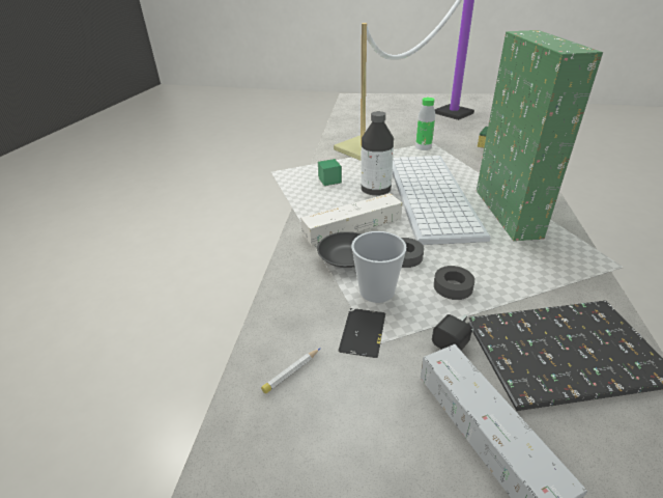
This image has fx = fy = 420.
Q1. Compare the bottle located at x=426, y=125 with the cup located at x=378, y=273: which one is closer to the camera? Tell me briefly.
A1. The cup is in front.

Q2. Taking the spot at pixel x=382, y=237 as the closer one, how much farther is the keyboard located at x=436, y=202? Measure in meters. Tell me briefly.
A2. Around 0.205m deeper.

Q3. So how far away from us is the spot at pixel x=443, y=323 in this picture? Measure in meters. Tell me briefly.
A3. That's 0.554m.

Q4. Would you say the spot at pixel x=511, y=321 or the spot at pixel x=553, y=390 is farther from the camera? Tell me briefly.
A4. I think the spot at pixel x=511, y=321.

